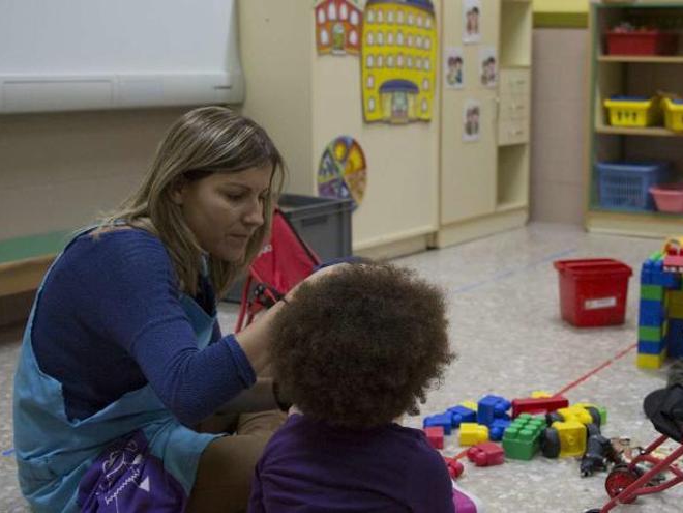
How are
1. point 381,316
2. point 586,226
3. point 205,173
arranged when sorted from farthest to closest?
1. point 586,226
2. point 205,173
3. point 381,316

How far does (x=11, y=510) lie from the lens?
2.47 metres

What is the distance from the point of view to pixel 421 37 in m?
5.26

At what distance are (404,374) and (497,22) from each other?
472 centimetres

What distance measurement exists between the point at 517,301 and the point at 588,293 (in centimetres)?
52

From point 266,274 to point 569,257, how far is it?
2564mm

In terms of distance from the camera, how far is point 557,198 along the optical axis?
6.54 m

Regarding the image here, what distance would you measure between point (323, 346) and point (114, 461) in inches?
25.9

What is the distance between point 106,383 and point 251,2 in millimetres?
3242

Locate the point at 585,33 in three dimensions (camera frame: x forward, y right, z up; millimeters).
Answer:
(6230, 1475, 1348)

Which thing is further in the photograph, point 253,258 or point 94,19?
point 94,19

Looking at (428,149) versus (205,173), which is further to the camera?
(428,149)

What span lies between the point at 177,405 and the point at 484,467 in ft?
4.08

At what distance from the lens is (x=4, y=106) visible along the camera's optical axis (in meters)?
3.85

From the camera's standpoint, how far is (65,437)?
6.40ft

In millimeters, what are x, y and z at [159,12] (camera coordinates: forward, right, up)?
(4492, -778, 1043)

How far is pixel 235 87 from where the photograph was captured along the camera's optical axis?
487 centimetres

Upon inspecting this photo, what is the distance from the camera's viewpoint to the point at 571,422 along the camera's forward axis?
9.03ft

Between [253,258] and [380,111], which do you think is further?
[380,111]

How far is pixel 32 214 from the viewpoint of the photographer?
4.22m

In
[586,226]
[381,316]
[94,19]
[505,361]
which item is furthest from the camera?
[586,226]

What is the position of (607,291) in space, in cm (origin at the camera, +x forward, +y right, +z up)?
(396, 103, -14)

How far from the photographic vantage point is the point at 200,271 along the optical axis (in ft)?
6.49
